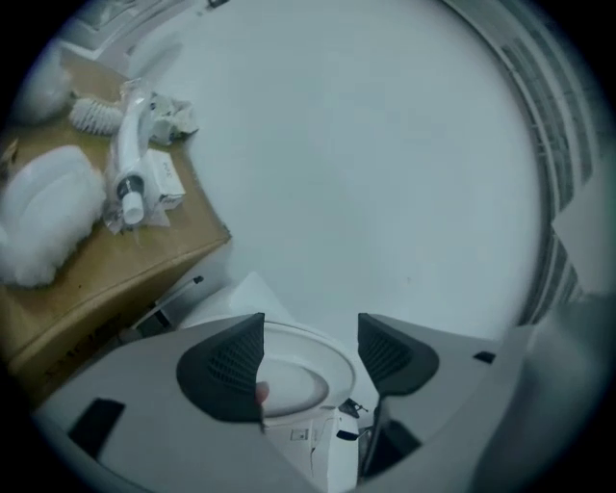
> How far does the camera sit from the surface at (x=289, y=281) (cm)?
I'd estimate 41.7 cm.
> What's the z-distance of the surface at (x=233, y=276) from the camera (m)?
Estimated at 0.418 m.
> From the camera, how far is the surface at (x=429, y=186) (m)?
0.340 m.
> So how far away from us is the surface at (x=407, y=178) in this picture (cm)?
Estimated at 34.0 cm.
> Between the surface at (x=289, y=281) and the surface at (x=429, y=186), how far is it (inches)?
Roughly 20.1 in in a straight line.
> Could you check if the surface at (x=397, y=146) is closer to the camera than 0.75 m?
Yes
